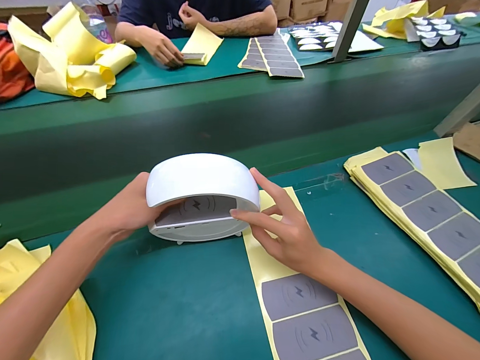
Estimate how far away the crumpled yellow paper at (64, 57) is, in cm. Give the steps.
Edges: (9, 20), (106, 97)
True span ≈ 35.6 cm
Apparent span = √((106 − 9)² + (97 − 20)²) = 124 px
Focal length ≈ 210 px
Distance from the camera = focal length × true span ÷ apparent span = 210 × 35.6 ÷ 124 = 60.3 cm
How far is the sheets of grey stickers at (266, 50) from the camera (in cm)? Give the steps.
Edges: (237, 66), (300, 66)
True span ≈ 23.6 cm
Apparent span = 300 − 237 = 63 px
Distance from the camera = focal length × true span ÷ apparent span = 210 × 23.6 ÷ 63 = 78.7 cm
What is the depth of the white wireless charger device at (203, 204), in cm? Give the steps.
Edges: (146, 199), (260, 199)
True span ≈ 15.4 cm
Apparent span = 260 − 146 = 114 px
Distance from the camera = focal length × true span ÷ apparent span = 210 × 15.4 ÷ 114 = 28.4 cm
